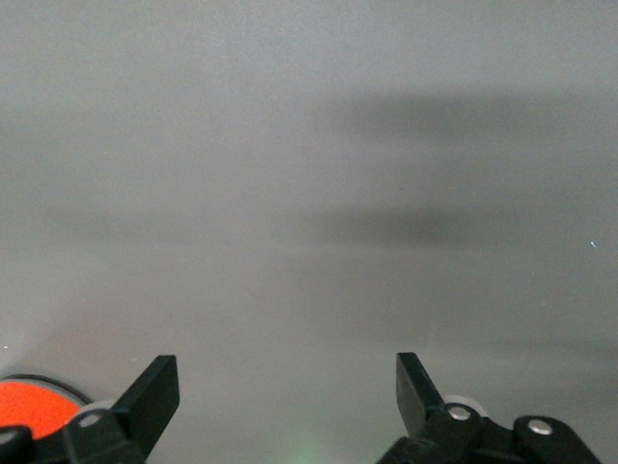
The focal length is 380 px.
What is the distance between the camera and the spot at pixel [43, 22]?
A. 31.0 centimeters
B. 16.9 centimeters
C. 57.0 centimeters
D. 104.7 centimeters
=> A.
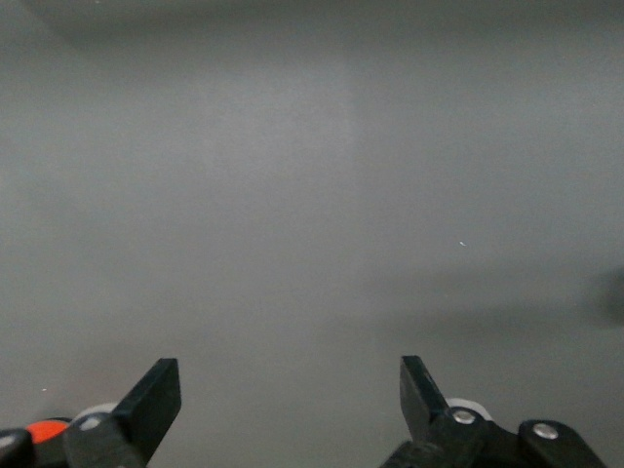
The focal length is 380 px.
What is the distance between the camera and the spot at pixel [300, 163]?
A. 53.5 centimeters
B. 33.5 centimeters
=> A.
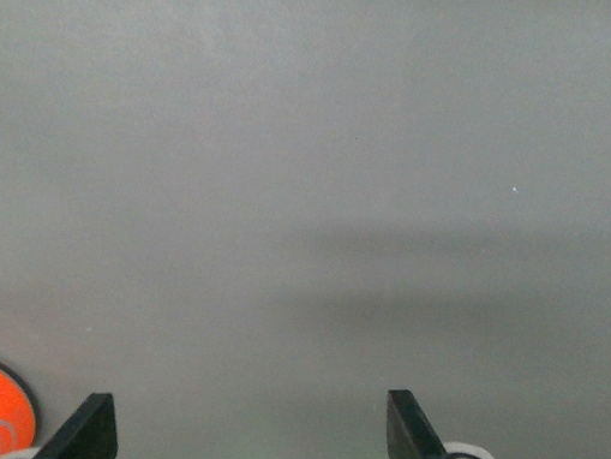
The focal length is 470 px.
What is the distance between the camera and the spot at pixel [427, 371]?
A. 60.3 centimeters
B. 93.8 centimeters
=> A.
